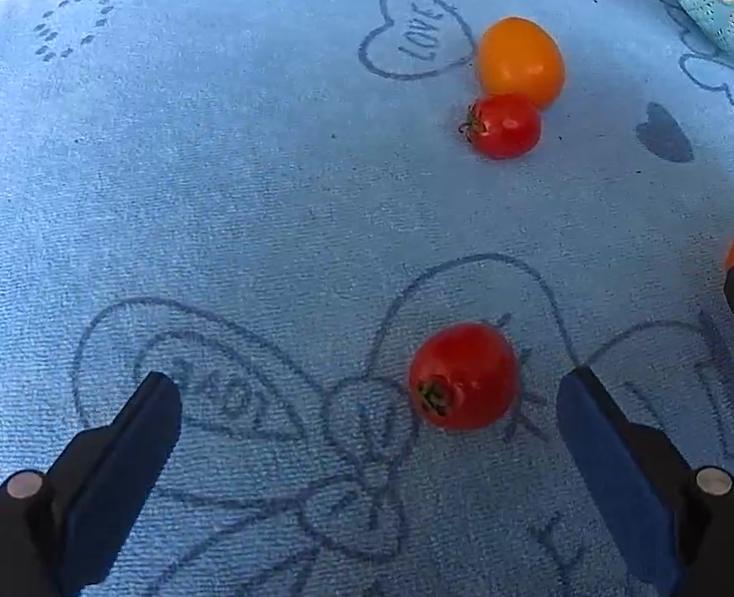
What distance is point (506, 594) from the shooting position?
120 mm

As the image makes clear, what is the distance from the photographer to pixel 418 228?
172 mm

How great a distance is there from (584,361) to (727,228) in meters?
0.098

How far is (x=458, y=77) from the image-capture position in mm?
210

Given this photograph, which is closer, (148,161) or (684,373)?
(684,373)

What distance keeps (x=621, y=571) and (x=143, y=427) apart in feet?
0.429

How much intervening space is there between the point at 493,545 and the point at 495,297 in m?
0.076

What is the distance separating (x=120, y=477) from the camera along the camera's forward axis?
0.277 feet

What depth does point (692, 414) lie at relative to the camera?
143 mm

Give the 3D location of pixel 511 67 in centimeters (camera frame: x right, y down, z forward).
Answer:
(5.7, -8.8, 18.2)

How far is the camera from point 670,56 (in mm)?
230

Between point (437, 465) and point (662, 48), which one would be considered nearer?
point (437, 465)

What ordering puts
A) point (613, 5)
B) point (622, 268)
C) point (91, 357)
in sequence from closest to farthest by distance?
point (91, 357) → point (622, 268) → point (613, 5)

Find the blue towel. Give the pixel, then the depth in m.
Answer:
[206, 182], 0.175 m

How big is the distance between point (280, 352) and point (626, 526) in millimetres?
104

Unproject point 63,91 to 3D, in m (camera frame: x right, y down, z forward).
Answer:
(-0.141, -0.091, 0.196)

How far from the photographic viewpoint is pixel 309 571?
0.398 feet

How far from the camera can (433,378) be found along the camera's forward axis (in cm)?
12.6
